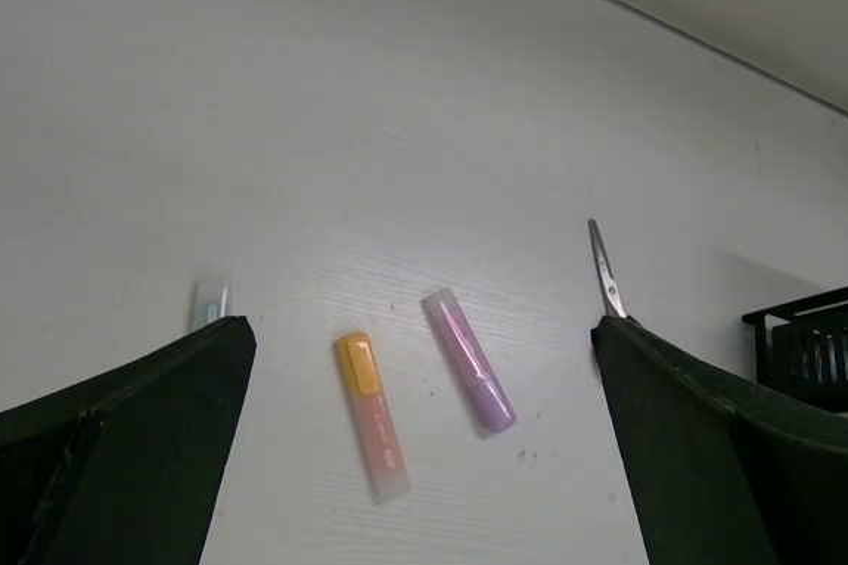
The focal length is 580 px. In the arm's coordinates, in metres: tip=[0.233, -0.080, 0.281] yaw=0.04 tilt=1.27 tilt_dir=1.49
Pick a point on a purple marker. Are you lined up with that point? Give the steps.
Purple marker: pixel (490, 400)
Where the gripper would land, going straight down: (286, 424)
Error right in the picture: about 0.147 m
Error up in the picture: about 0.021 m
Picture right, in the arm's axes = (cos(yaw), sin(yaw)) = (cos(0.04), sin(0.04)) = (0.999, 0.040)
Picture up, in the arm's axes = (-sin(yaw), cos(yaw)) = (-0.040, 0.999)
Move = error right * picture right + error up * picture up = 0.147 * (0.999, 0.040) + 0.021 * (-0.040, 0.999) = (0.146, 0.027) m
New position = tip + move = (0.233, -0.080) + (0.146, 0.027) = (0.379, -0.053) m
Distance to move = sqrt(0.146^2 + 0.027^2) = 0.148 m
Lined up (within 0.02 m)? 0.148 >= 0.02, so no
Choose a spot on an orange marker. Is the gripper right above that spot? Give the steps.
Orange marker: pixel (356, 351)
Where the gripper would land, going straight down: (286, 424)
Error right in the picture: about 0.042 m
Error up in the picture: about 0.050 m
Picture right, in the arm's axes = (cos(yaw), sin(yaw)) = (cos(0.04), sin(0.04)) = (0.999, 0.040)
Picture up, in the arm's axes = (-sin(yaw), cos(yaw)) = (-0.040, 0.999)
Move = error right * picture right + error up * picture up = 0.042 * (0.999, 0.040) + 0.050 * (-0.040, 0.999) = (0.040, 0.052) m
New position = tip + move = (0.233, -0.080) + (0.040, 0.052) = (0.273, -0.028) m
Distance to move = sqrt(0.040^2 + 0.052^2) = 0.066 m
Lined up (within 0.02 m)? 0.066 >= 0.02, so no
